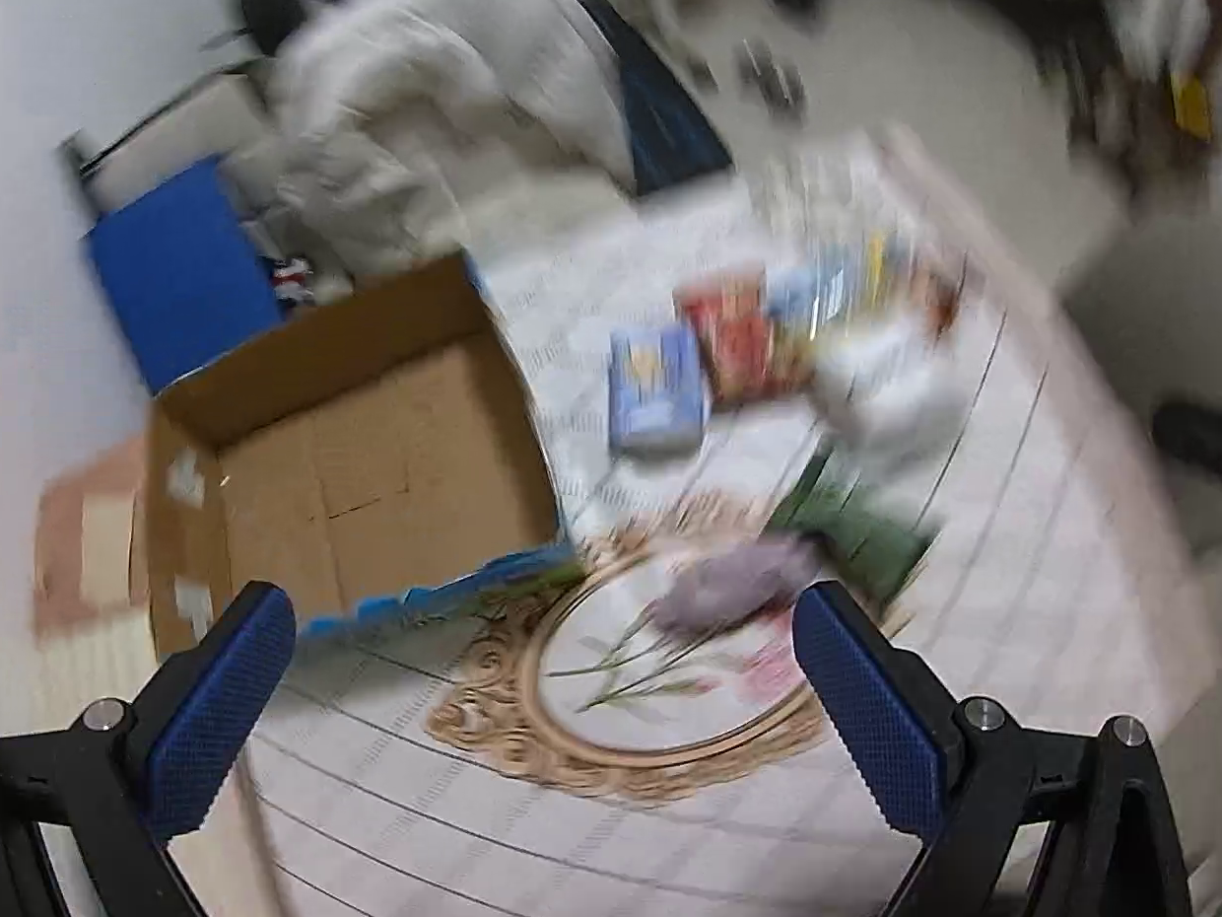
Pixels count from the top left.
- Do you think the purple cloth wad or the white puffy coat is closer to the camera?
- The purple cloth wad
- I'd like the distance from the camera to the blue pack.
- ~18.3 inches
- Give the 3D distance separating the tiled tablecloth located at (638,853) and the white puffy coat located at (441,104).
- ~39.1 inches
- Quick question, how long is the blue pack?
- ~4.3 inches
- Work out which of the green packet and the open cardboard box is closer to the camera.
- The green packet
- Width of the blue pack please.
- ~3.0 inches
